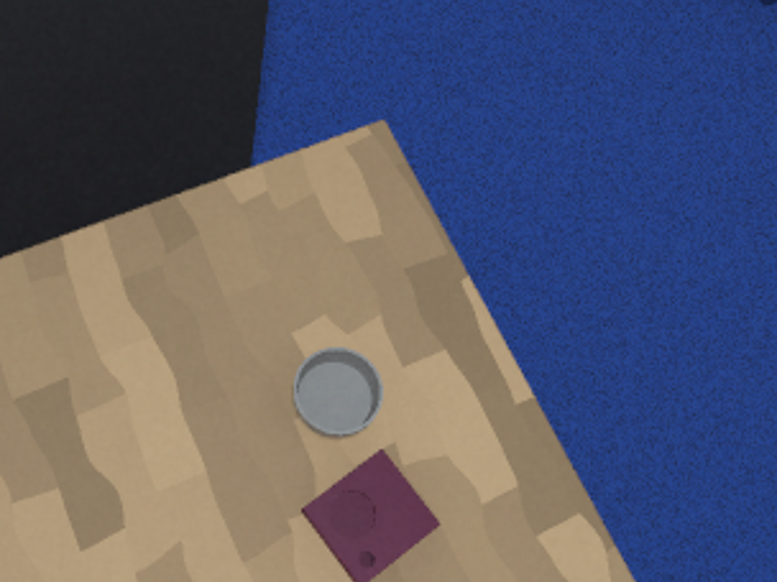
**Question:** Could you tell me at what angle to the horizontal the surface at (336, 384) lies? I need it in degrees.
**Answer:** 0

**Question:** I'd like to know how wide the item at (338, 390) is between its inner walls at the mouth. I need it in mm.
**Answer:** 58

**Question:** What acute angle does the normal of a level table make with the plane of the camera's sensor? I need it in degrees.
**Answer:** 66

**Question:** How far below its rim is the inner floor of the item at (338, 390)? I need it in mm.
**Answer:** 21

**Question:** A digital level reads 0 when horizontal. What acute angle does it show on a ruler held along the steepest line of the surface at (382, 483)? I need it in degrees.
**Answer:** 1

